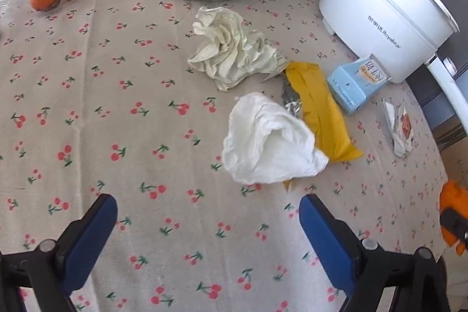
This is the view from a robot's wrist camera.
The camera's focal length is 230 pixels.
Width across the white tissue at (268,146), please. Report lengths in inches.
About 2.7 in
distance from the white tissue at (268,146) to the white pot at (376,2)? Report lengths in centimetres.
About 26.5 cm
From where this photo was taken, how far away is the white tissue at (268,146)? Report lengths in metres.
About 0.169 m
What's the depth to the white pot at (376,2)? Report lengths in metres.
About 0.211 m
